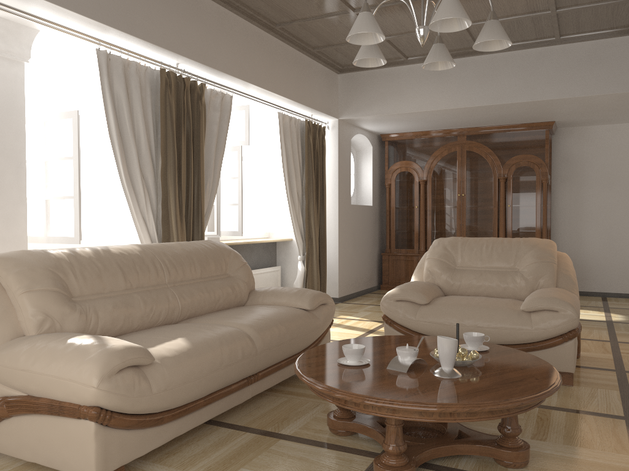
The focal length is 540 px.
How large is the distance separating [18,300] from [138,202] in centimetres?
175

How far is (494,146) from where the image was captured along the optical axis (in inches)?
289

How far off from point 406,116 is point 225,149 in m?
2.34

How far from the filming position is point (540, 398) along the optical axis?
2020 mm

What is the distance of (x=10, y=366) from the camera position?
2.18m

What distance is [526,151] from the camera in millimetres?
7168

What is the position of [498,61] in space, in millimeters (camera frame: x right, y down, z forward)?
(2001, -1900, 5924)

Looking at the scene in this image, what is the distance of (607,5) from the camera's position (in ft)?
15.3

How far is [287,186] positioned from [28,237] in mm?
2789

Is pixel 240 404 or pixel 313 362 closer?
pixel 313 362

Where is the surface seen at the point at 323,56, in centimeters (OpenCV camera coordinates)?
(10, -202, 611)

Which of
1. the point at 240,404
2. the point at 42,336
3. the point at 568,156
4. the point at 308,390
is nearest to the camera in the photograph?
the point at 42,336

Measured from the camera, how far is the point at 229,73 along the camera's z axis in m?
4.72

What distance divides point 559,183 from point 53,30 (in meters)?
6.46

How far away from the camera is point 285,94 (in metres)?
5.60

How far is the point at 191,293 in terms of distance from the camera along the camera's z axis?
3261 mm

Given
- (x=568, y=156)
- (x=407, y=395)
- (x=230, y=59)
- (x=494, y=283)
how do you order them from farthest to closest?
1. (x=568, y=156)
2. (x=230, y=59)
3. (x=494, y=283)
4. (x=407, y=395)

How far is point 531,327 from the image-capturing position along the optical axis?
11.3ft

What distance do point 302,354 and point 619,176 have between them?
6274mm

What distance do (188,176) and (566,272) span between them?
3.01 m

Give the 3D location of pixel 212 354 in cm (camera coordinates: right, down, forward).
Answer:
(-48, 57, 258)

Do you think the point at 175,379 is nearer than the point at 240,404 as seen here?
Yes

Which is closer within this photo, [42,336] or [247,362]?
[42,336]
